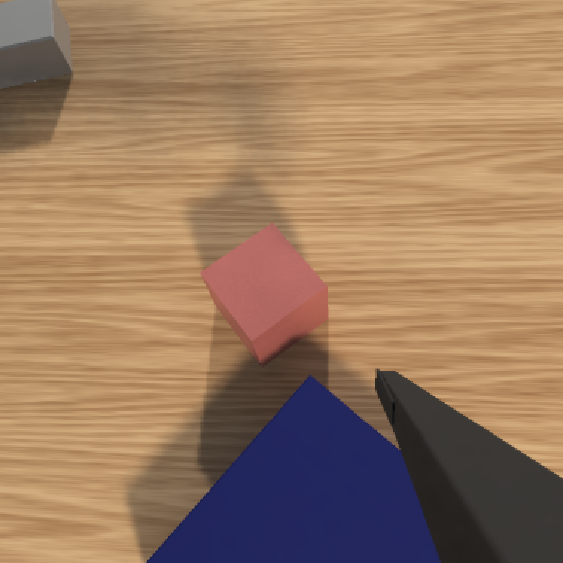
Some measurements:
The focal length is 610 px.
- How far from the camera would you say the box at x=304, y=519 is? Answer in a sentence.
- From the lens, the box at x=304, y=519 is about 209 mm away.
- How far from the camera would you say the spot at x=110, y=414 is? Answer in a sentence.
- From the lens, the spot at x=110, y=414 is about 255 mm away.
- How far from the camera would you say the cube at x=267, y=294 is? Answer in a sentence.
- From the lens, the cube at x=267, y=294 is about 233 mm away.
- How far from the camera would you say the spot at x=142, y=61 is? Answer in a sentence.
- From the lens, the spot at x=142, y=61 is about 333 mm away.
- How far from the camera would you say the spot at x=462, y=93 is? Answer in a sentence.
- From the lens, the spot at x=462, y=93 is about 307 mm away.
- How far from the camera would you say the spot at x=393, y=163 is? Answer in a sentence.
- From the lens, the spot at x=393, y=163 is about 293 mm away.
